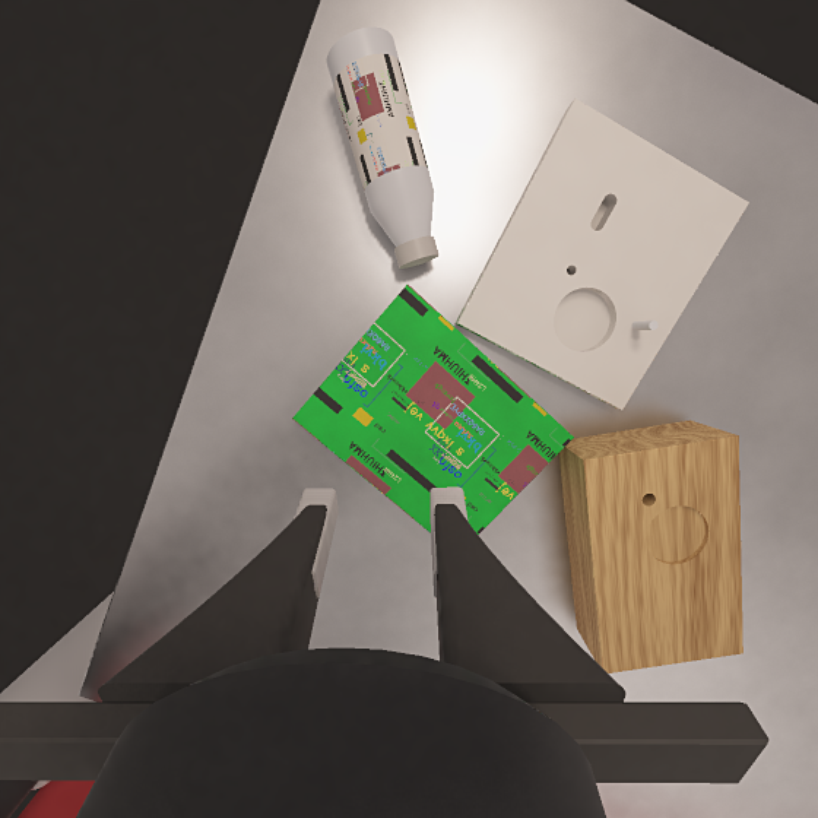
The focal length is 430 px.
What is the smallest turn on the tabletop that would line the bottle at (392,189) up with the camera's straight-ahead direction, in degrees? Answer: ~14°.
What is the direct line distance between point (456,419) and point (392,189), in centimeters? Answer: ~16.6 centimetres.
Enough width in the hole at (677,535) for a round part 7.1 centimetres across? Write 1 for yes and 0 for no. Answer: 0
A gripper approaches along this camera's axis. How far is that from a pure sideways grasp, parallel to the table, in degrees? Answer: ~79°.
